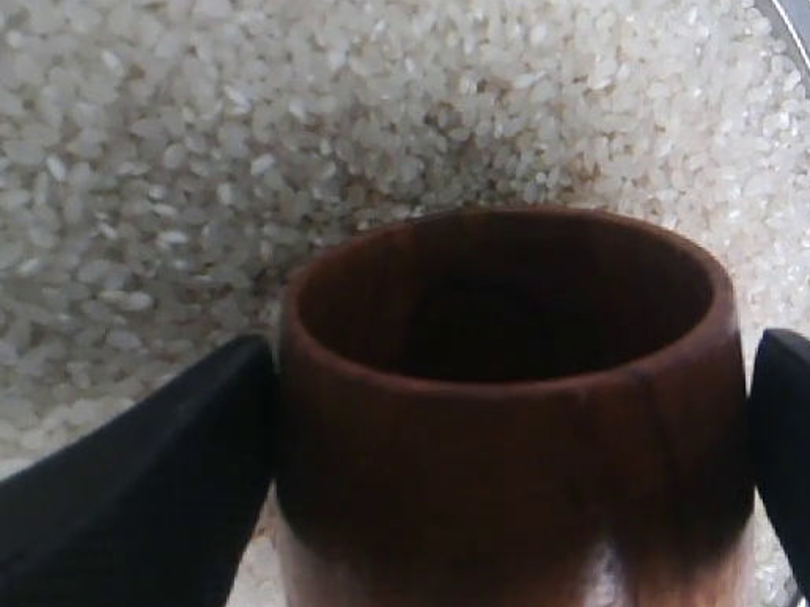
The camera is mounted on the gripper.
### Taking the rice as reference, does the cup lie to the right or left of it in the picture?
Right

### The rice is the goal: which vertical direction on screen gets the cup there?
Up

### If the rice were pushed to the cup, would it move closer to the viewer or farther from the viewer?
Closer

